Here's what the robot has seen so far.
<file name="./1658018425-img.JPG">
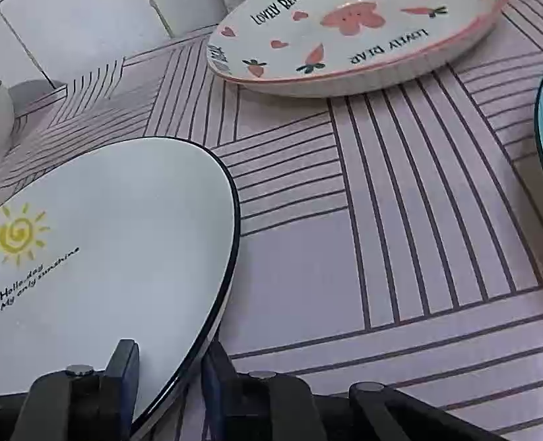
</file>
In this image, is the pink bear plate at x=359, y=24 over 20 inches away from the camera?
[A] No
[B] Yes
A

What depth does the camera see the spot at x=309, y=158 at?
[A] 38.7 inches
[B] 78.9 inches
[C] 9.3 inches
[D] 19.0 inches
C

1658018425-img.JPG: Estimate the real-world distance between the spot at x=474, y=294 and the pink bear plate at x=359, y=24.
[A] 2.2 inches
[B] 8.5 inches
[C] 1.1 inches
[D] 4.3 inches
B

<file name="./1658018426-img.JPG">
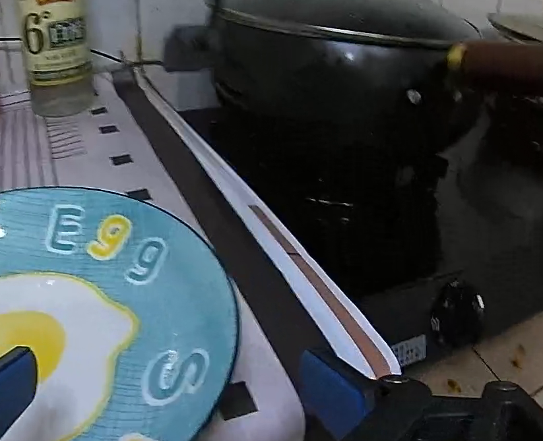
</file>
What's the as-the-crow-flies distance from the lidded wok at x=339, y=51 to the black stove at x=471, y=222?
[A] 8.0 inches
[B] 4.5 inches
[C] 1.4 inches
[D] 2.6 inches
A

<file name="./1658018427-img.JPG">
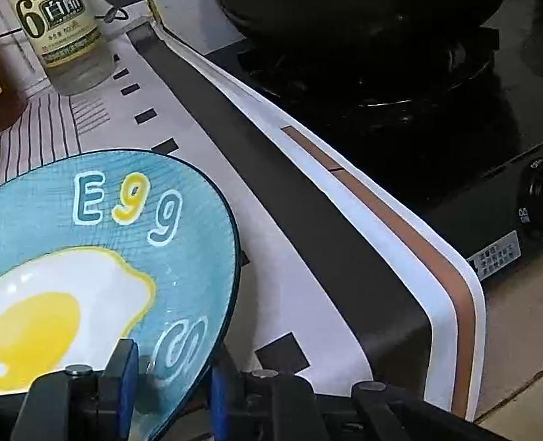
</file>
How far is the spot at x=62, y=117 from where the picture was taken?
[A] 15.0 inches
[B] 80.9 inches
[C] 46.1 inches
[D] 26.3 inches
A

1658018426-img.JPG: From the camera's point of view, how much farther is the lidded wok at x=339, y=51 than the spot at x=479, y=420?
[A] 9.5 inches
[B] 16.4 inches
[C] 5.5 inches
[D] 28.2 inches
A

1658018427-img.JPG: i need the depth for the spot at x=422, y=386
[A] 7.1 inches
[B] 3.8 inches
A

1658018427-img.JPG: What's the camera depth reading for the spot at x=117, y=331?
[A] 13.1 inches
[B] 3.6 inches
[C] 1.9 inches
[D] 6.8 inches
D

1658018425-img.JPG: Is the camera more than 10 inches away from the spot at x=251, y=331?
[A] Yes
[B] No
B

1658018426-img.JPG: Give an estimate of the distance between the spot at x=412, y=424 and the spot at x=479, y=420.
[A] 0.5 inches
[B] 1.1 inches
A

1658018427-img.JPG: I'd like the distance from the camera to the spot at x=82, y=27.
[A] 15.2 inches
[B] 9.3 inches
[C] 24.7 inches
A

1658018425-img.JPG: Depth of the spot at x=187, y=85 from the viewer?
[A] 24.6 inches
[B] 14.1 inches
B

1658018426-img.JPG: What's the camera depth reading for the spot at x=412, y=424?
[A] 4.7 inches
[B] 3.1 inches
B

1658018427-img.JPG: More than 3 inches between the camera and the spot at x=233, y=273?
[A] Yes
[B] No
A

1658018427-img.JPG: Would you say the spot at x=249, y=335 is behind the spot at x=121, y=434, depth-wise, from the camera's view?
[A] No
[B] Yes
B

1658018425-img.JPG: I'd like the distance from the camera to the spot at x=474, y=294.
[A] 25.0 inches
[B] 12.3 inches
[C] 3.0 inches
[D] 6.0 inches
D

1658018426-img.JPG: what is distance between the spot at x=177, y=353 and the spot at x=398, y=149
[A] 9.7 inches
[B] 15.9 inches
A

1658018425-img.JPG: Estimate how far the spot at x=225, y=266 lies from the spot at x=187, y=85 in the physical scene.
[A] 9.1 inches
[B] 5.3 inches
A

